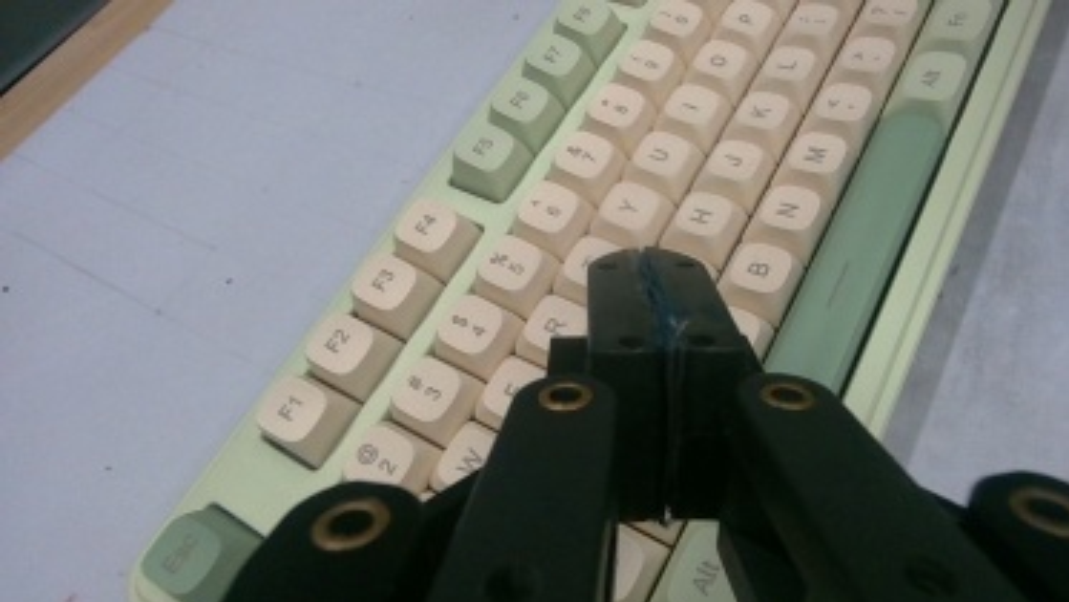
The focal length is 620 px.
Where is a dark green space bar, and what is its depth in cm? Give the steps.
Location: (832, 308)
Endpoints: (828, 232), (896, 262)
Apparent size = √((896 − 828)² + (262 − 232)²) = 74 px
Real size ≈ 1.7 cm
Depth = focal length × real size / apparent size = 620 × 1.7 / 74 = 14.2 cm
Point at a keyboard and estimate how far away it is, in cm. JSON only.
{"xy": [760, 136], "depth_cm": 16.7}
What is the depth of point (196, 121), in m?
0.274
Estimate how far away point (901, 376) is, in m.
0.140
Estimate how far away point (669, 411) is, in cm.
8.4
